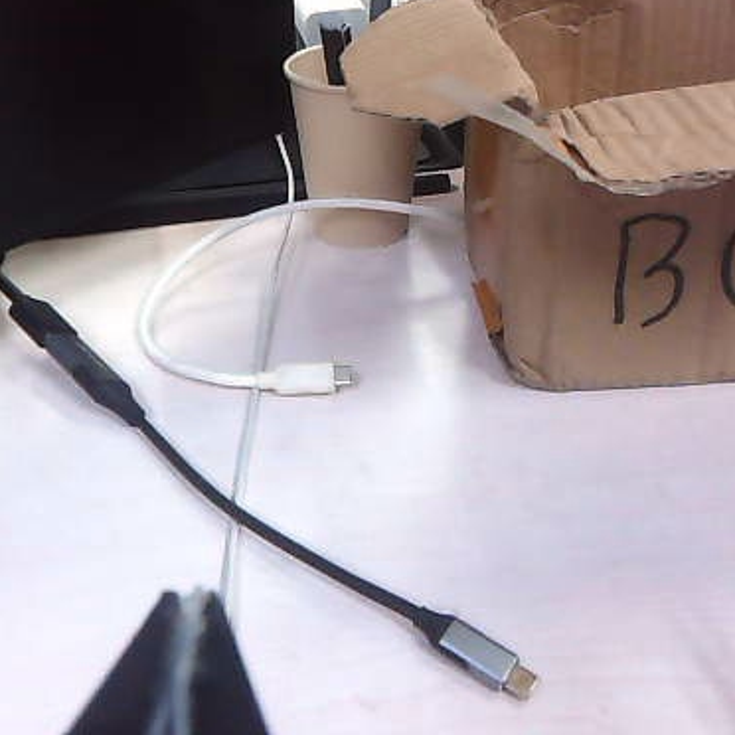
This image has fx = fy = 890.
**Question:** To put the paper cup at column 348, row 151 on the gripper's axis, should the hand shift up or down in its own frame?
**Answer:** down

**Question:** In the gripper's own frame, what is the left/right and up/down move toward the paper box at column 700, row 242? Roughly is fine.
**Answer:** 0.16 m right; 0.08 m down

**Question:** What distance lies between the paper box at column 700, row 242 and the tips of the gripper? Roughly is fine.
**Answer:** 0.29 m

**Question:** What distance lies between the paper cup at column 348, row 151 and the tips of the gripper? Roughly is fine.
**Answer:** 0.37 m

